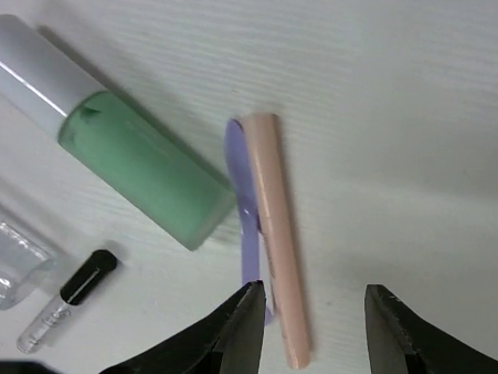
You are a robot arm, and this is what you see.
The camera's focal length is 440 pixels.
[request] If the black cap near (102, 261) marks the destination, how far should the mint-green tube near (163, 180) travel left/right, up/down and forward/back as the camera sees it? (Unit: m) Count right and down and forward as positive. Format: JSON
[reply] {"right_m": -0.047, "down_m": 0.036, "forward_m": 0.045}
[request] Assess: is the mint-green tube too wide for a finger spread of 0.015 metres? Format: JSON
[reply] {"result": true}
